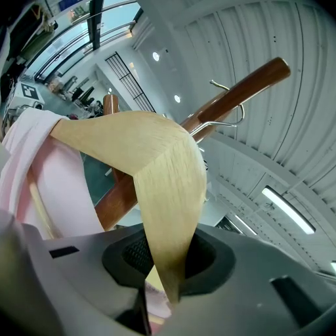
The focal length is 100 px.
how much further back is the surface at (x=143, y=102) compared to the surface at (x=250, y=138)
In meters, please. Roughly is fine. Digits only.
4.6
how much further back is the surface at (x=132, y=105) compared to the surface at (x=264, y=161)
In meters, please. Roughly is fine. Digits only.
4.4
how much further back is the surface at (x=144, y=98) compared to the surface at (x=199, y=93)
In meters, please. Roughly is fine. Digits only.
4.5
